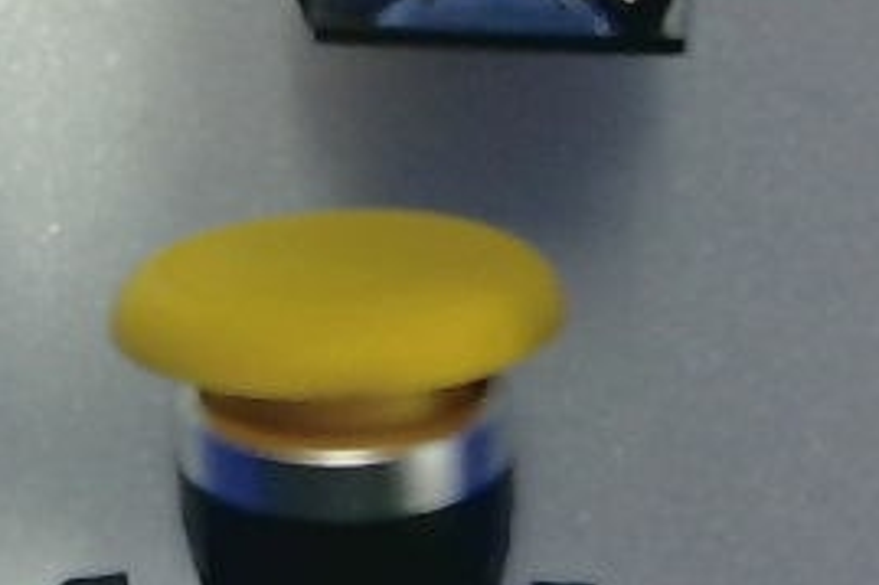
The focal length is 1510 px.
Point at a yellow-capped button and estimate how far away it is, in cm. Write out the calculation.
Location: (338, 305)
Edge pixels: (112, 320), (558, 290)
Size in pixels = √((558 - 112)² + (320 - 290)²) = 447 px
True size ≈ 4.1 cm
Depth = focal length × true size / size in pixels = 1510 × 4.1 / 447 = 13.9 cm
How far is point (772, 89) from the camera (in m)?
0.160
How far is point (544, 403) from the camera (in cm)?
16.6
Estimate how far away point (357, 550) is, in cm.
12.6
